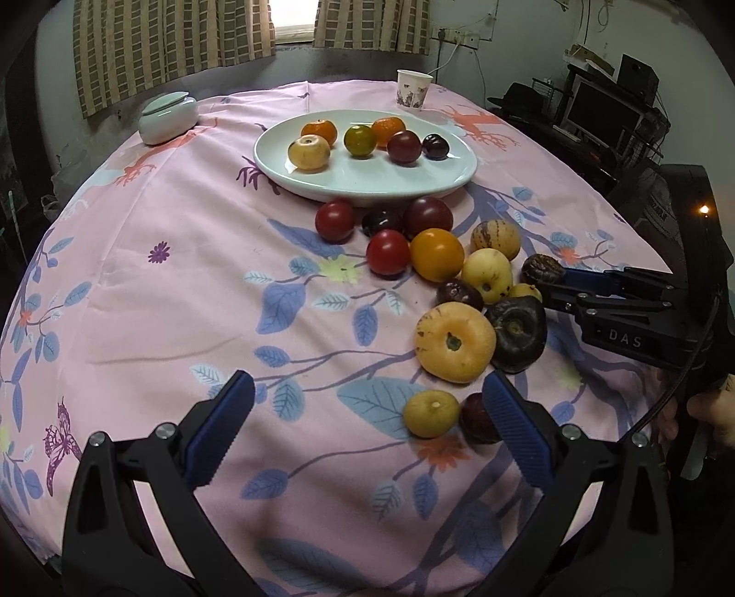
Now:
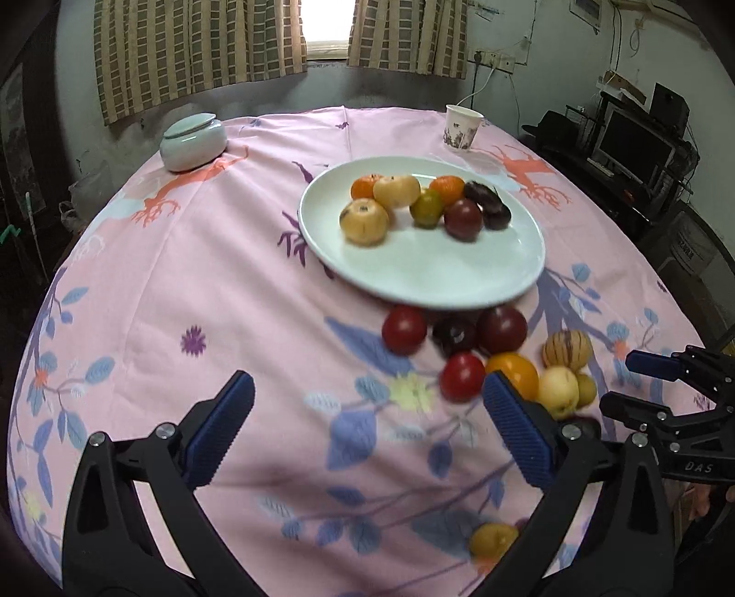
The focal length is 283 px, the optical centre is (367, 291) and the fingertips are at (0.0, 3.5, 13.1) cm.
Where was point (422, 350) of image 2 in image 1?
[353, 239]
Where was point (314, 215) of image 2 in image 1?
[267, 150]
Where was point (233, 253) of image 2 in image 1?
[197, 189]
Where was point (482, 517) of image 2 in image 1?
[415, 386]
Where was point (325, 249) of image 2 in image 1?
[273, 172]
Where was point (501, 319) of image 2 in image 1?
[424, 207]
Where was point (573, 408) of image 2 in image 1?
[502, 287]
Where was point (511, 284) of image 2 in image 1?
[438, 184]
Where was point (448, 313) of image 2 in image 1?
[377, 208]
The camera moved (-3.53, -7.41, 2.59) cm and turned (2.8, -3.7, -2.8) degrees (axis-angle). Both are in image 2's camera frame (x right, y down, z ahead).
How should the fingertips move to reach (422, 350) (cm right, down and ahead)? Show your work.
Same point in image 1: (353, 239)
Lens distortion: small
Corrected for the turn = (353, 239) rotated by (-2.8, 3.7, 2.8) degrees = (374, 253)
Shift in y = 253 - 350 = -97 px
Pixels from centre = 253 - 291 = -38 px
Depth = (focal length * move down - pixels from centre * move ahead) / shift = (283 * (-7.41) - (-38) * 2.59) / (-97) = (-2097.03 - (-98.42)) / (-97) = -1998.61 / (-97) = 20.6 cm
Right of the camera ≈ 4.2 cm
Down from the camera ≈ 4.4 cm
From the fingertips = (right, down, depth) - fingertips = (4.2, 4.4, 20.6) - (0.0, 3.5, 13.1) = (4.2, 0.9, 7.5) cm
Would the fingertips close on that exact spot? no
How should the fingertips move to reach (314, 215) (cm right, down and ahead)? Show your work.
Same point in image 1: (267, 150)
Lens distortion: too large to triangulate
Estimated depth ≈ 26.8 cm
Right of the camera ≈ -5.2 cm
Down from the camera ≈ -7.5 cm
From the fingertips = (right, down, depth) - fingertips = (-5.2, -7.5, 26.8) - (0.0, 3.5, 13.1) = (-5.2, -11.0, 13.7) cm
Would the fingertips close on that exact spot? no
